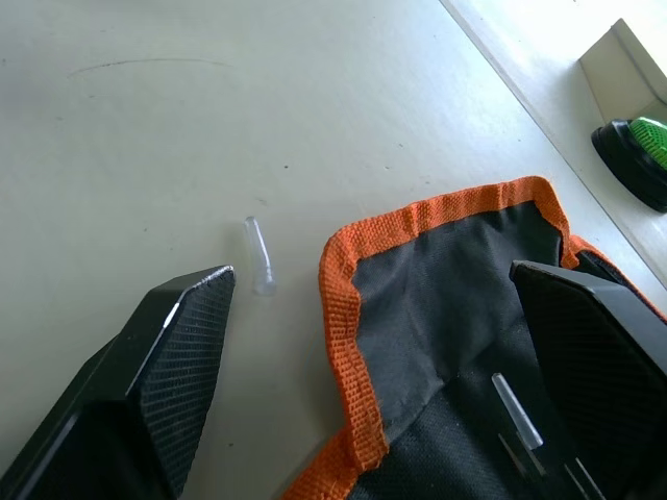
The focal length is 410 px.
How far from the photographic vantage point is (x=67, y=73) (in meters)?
0.118

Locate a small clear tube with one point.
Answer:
(260, 253)

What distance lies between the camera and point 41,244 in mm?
90

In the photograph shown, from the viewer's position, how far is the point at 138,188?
0.353 feet

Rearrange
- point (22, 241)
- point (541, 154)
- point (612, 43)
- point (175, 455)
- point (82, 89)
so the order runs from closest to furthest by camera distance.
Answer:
point (175, 455), point (22, 241), point (82, 89), point (541, 154), point (612, 43)

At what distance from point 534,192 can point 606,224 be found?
0.264ft

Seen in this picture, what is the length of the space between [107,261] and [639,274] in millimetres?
234

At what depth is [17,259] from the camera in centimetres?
8.6

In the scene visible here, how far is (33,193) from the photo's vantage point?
96mm

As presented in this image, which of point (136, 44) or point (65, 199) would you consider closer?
point (65, 199)

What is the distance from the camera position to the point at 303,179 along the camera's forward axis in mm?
134

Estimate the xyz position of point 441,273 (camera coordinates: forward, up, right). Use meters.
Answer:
(0.125, -0.008, 0.033)

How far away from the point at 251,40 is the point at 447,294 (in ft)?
0.416

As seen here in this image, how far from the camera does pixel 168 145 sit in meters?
0.119

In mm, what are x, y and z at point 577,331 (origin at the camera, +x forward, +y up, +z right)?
(73, -15, 44)

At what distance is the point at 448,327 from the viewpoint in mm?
115

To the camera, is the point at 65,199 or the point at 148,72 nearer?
the point at 65,199
